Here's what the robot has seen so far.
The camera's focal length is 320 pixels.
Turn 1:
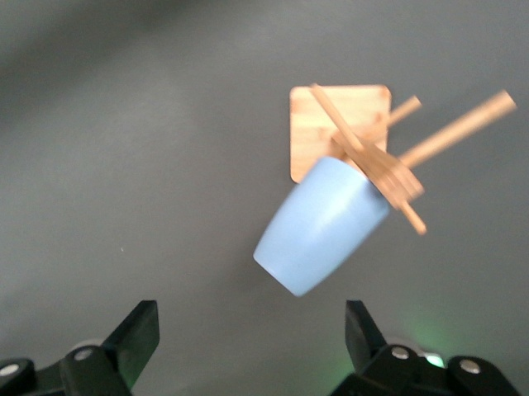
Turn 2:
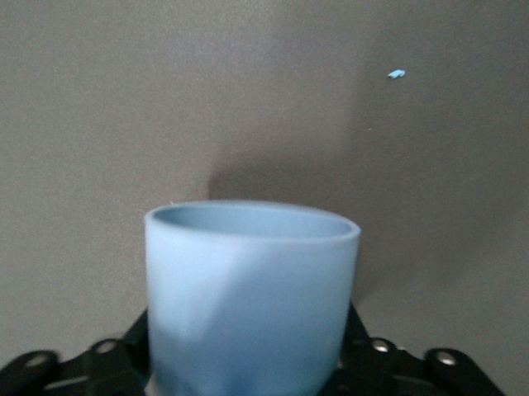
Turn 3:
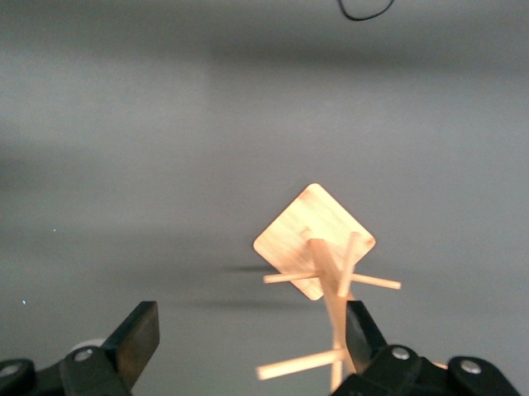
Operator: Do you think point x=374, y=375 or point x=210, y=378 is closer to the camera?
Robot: Point x=374, y=375.
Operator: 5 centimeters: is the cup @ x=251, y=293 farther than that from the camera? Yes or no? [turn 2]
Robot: Yes.
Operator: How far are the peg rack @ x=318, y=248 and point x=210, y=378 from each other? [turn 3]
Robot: About 34.7 centimeters.
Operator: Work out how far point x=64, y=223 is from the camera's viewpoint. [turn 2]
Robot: About 16.9 centimeters.
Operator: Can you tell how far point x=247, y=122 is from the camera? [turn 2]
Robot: About 15.7 centimeters.
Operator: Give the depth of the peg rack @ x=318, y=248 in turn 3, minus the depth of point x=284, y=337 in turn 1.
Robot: -14.6 centimeters.
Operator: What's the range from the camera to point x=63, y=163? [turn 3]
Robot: About 56.0 centimeters.
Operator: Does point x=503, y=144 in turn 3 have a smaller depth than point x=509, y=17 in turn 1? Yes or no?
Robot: No.
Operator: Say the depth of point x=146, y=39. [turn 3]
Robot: About 53.0 centimeters.
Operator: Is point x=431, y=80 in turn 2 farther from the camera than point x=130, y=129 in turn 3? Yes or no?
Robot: No.
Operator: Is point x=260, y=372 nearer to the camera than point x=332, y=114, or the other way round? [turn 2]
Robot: Point x=260, y=372.
